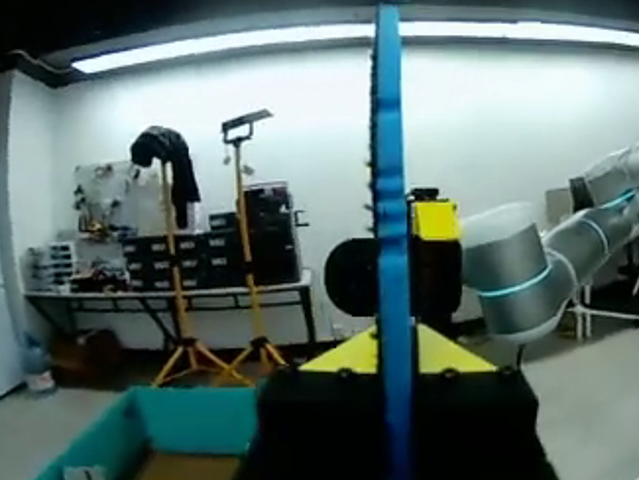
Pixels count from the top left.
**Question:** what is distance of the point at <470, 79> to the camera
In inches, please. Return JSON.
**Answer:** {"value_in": 120.7}

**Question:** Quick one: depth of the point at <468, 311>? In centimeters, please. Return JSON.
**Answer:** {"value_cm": 329.7}

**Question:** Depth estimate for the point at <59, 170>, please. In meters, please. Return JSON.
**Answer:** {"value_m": 3.305}

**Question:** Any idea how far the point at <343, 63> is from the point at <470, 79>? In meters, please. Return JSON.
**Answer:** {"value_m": 1.074}

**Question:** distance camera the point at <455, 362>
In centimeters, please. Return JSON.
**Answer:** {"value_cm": 8.4}

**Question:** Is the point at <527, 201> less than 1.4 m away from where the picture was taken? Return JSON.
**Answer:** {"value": false}

